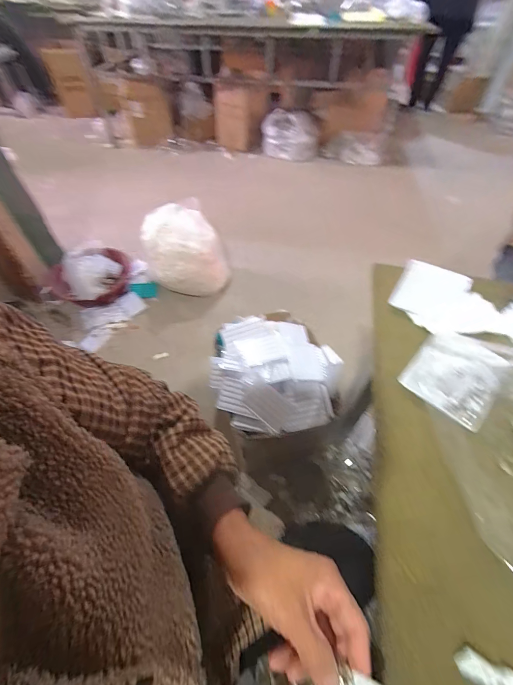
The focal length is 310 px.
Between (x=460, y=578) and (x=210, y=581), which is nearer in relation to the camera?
(x=460, y=578)

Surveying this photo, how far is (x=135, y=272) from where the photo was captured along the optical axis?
5.213ft

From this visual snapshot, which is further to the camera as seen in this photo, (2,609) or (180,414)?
(180,414)

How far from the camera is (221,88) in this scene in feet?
7.367

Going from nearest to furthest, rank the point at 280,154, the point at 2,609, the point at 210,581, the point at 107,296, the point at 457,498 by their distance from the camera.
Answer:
the point at 2,609
the point at 457,498
the point at 210,581
the point at 107,296
the point at 280,154

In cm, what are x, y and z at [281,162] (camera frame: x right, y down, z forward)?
(20.6, -146.4, 252.3)

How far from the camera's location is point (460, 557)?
28.9 cm

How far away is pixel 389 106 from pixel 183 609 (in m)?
2.968

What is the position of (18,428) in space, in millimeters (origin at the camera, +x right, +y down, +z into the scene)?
(-137, 50, 178)

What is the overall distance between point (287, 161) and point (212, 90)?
2.394ft

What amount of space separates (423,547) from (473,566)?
42mm

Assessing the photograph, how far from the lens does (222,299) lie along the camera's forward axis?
143.5cm

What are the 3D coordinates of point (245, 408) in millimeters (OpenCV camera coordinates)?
(-30, 175, 820)

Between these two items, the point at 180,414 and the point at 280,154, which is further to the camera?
the point at 280,154

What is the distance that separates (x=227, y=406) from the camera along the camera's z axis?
2.676 feet

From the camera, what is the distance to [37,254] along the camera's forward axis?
4.546ft

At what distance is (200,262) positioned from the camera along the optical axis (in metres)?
1.349

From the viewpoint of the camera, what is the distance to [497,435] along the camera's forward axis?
1.151 ft

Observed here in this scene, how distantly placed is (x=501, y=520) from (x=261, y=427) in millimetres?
557

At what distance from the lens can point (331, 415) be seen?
0.819m

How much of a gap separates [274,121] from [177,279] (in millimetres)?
1813

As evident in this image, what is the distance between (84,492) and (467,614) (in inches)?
12.91

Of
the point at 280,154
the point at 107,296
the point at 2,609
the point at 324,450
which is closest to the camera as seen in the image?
the point at 2,609
